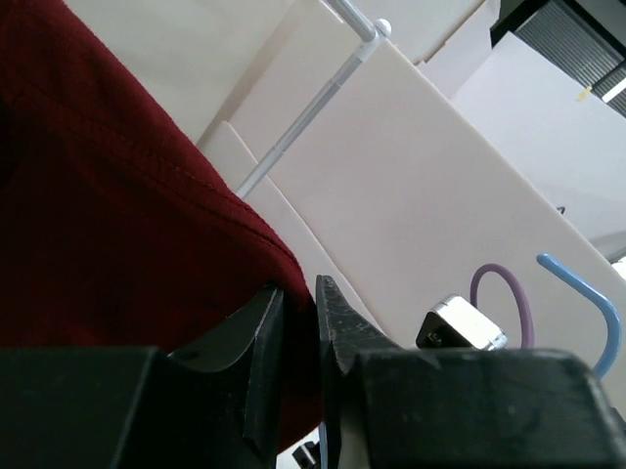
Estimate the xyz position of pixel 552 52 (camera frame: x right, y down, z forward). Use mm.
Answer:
(1996, -1588, 3197)

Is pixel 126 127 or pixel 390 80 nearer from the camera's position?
pixel 126 127

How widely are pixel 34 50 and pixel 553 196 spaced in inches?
76.60

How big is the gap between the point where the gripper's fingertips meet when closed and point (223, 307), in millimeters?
36

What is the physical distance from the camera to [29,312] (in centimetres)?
16.9

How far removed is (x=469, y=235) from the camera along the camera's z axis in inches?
27.57

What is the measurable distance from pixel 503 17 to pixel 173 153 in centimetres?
408.2

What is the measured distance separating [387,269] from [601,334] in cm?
37.1

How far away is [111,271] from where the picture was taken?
0.545 feet

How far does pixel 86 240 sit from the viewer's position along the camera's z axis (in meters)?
0.16

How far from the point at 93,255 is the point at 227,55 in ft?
2.34

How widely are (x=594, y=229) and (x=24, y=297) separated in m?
1.99

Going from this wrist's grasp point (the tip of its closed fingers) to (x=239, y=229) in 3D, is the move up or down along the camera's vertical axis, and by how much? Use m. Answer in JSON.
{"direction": "up", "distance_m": 0.020}

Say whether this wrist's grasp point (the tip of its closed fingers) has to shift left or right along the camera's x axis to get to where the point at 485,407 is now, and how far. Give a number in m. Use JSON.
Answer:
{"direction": "right", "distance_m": 0.019}

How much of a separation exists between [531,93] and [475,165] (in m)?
1.36

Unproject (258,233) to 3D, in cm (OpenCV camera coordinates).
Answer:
(-2.1, -0.3, 14.1)

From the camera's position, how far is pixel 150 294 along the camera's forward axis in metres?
0.17

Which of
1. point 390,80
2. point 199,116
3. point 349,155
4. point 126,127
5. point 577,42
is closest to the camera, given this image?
point 126,127

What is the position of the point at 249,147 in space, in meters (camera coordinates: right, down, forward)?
(-0.152, -0.215, 0.884)

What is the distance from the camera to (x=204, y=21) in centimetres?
66.4

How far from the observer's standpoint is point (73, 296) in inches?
6.69

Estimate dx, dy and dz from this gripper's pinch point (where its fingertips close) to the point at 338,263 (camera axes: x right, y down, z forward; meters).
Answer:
(0.055, 0.033, 0.670)

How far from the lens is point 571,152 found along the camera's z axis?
5.470 ft

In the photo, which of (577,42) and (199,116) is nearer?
(199,116)

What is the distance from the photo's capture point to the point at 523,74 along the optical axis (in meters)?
1.73

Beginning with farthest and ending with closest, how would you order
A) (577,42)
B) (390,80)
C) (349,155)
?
(577,42)
(349,155)
(390,80)

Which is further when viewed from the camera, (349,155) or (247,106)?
(247,106)
